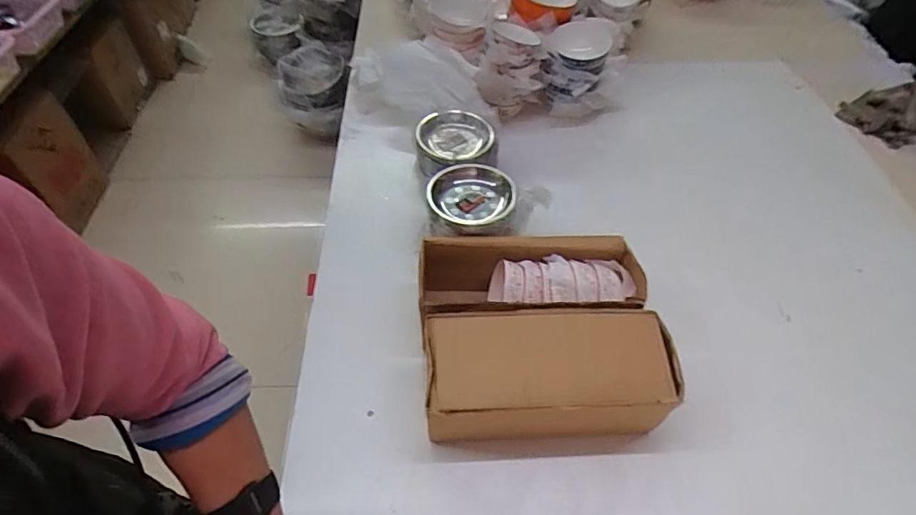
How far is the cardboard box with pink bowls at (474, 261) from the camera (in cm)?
84.0
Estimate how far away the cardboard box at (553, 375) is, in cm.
74.8
